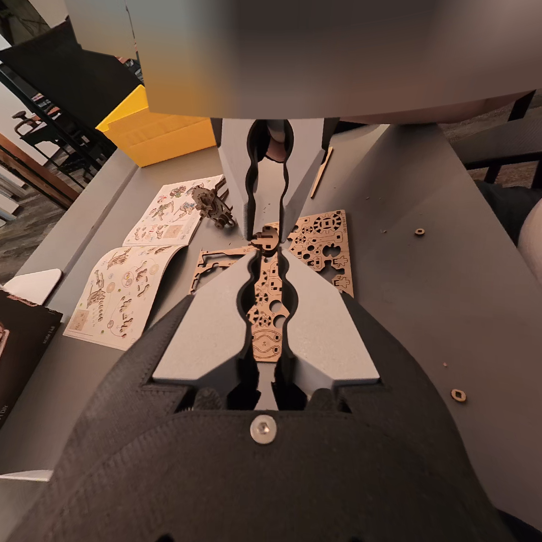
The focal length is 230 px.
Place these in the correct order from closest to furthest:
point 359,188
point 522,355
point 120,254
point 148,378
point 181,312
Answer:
point 148,378
point 181,312
point 522,355
point 359,188
point 120,254

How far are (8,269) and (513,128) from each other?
3.554 meters

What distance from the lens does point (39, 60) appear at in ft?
2.360

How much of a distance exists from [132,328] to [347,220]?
0.905 feet

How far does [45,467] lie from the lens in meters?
0.211

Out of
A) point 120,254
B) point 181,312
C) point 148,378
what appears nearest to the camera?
point 148,378

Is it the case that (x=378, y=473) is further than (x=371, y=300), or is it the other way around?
(x=371, y=300)

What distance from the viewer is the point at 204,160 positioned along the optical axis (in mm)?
454

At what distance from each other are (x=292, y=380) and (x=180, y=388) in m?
0.035

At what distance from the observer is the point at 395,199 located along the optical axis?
0.246 metres

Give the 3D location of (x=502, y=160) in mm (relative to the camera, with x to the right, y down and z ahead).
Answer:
(365, -174, 359)

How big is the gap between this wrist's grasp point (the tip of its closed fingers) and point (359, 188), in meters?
0.182

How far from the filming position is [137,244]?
1.188 ft

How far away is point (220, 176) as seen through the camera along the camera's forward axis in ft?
1.295

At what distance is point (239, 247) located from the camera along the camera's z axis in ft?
0.939

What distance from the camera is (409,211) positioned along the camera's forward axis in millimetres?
233

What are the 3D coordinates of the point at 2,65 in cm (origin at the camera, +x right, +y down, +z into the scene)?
(-227.6, -173.8, 192.5)

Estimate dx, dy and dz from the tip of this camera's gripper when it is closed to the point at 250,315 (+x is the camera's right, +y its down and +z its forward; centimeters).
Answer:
(-2.0, 5.8, 7.2)

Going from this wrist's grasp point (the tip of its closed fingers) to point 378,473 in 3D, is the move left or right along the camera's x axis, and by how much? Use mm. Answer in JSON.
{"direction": "right", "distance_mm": 21}

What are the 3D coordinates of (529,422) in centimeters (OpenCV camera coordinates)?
(14.8, 8.6, 13.0)

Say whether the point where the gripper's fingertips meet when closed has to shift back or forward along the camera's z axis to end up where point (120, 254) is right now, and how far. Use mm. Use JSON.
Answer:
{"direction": "forward", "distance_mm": 187}

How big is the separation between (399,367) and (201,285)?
0.239m

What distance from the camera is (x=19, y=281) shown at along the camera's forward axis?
16.79 inches

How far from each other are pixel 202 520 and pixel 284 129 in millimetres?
185

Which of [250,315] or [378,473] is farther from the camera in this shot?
[250,315]

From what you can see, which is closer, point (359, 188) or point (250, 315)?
point (250, 315)

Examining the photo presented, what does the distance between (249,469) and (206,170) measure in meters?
0.461
